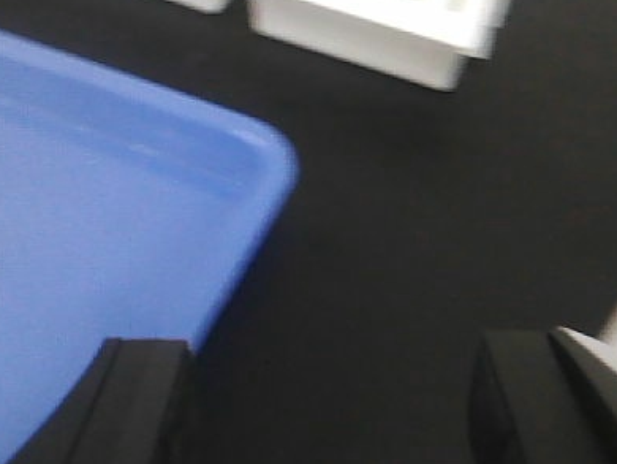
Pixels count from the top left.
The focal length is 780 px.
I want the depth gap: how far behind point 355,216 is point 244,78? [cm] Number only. 6.3
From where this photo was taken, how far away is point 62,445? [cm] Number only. 8.9
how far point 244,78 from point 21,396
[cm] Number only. 22.8
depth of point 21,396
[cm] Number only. 34.1
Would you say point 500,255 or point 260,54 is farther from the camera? point 260,54
